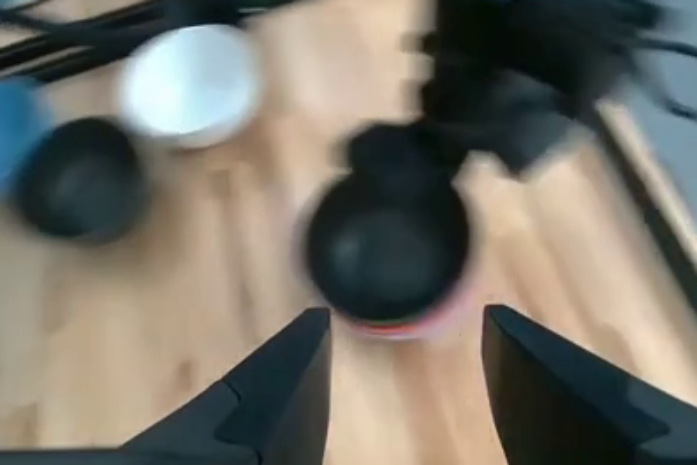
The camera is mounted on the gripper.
Measured side to side, is the white bowl @ (190, 92) larger than 10 centimeters? True or false?
true

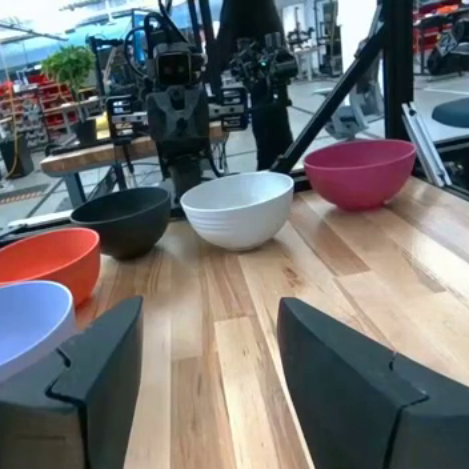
Measured side to side, is the red bowl @ (357, 171) larger than 6 centimeters? True or false?
true

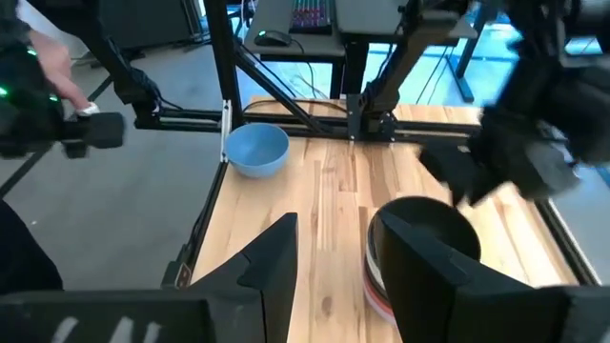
Measured side to side, is the light blue bowl @ (257, 142) larger than 20 centimeters? True or false?
false

